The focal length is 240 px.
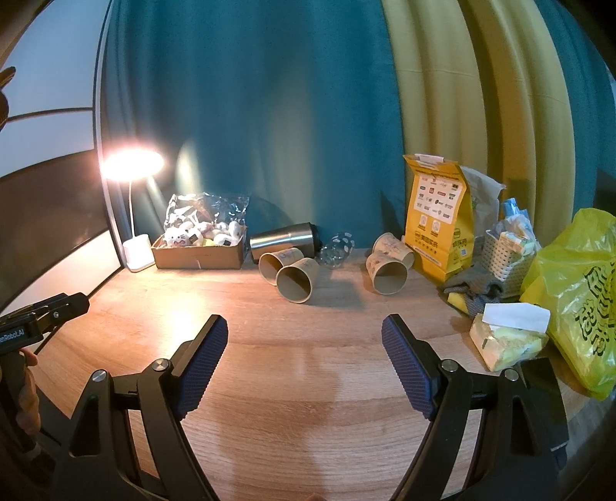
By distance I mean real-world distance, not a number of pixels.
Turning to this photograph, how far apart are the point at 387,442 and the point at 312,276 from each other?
310 millimetres

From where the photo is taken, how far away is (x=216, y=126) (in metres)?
0.508

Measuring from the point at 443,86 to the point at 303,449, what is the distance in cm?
74.5

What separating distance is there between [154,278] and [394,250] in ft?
1.949

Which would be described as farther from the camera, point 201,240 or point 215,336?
point 201,240

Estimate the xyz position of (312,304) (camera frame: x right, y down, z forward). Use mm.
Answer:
(15, 95, 434)

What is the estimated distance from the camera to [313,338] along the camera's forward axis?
1.161ft

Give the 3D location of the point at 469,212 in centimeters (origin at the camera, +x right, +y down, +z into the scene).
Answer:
(31.7, -7.7, 37.1)

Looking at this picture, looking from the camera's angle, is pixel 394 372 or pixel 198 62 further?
pixel 198 62

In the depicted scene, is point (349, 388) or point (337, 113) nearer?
point (349, 388)

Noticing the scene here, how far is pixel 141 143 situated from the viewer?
1.611 feet

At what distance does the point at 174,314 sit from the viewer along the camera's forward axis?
0.401m

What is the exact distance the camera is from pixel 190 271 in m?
0.557

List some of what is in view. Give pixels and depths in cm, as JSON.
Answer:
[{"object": "tabletop", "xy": [308, 370], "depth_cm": 29.8}]

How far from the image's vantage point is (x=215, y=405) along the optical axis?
23.9 centimetres

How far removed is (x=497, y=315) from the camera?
246 millimetres

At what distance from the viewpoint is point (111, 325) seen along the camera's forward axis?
0.348 meters

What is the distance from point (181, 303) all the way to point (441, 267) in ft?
1.753
